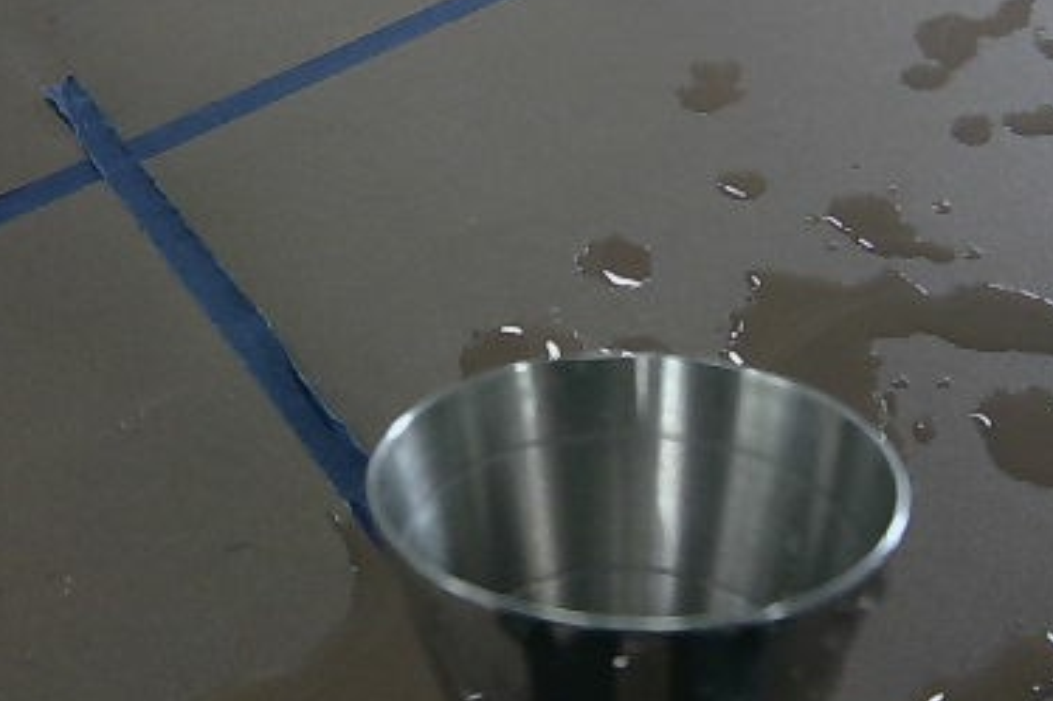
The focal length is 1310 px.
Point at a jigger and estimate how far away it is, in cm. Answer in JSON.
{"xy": [643, 544], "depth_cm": 18.1}
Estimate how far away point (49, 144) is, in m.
0.340
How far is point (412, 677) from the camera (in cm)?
22.9
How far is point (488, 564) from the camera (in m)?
0.176
